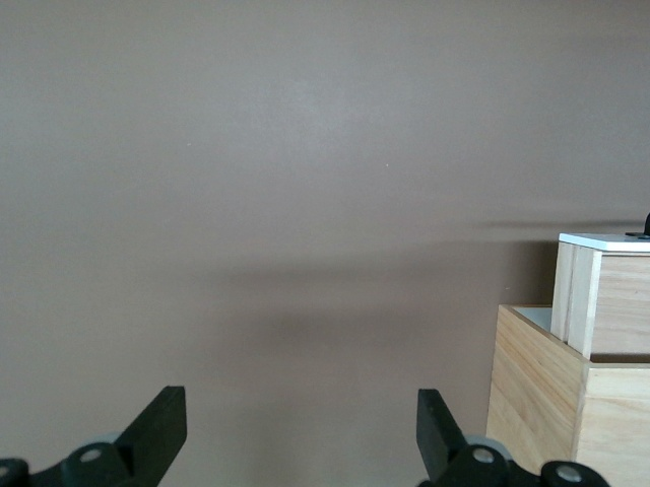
The sideways correction needed to align the end effector with the box at pixel <538, 407> is 10.4 in right.
Depth-wise, along the approach, the box at pixel <538, 407> lies in front of the fingers by 11.6 in.
Aligning the fingers with the box at pixel <538, 407>, as seen in the wrist camera, takes a vertical move of 6.2 in down.
